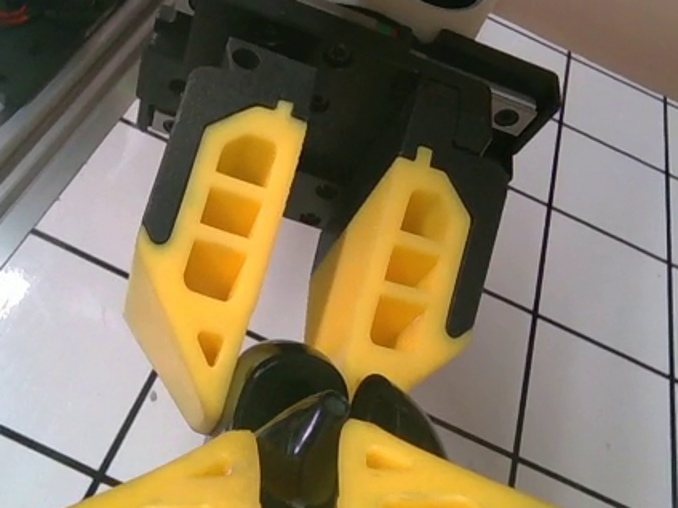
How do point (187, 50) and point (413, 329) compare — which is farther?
point (187, 50)

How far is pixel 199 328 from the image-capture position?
11.7cm

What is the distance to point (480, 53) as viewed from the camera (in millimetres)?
155

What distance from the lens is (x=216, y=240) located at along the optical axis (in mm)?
120

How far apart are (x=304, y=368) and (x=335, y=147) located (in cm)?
7.3

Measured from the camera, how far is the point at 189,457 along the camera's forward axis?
0.265 ft

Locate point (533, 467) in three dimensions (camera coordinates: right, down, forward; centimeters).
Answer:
(10.8, 11.9, 36.6)

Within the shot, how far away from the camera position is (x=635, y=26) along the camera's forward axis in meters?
0.64

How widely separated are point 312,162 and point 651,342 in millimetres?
360

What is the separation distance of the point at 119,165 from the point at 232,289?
0.29 meters

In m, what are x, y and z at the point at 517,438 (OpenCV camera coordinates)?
(0.101, 0.105, 0.372)

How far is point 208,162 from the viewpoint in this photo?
0.12 m

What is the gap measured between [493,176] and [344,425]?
75 mm

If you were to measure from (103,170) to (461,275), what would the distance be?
297 mm

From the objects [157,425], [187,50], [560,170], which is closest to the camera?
[187,50]

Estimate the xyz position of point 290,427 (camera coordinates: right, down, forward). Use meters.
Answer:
(-0.007, 0.024, 0.086)

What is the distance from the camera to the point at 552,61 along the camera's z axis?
0.59 meters

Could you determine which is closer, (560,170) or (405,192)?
(405,192)

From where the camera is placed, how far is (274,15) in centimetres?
13.8

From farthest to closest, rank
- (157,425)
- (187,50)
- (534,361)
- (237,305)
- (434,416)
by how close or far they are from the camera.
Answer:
(534,361)
(434,416)
(157,425)
(187,50)
(237,305)

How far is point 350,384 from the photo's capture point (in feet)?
0.40

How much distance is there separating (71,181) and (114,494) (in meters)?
0.33

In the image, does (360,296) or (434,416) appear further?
(434,416)
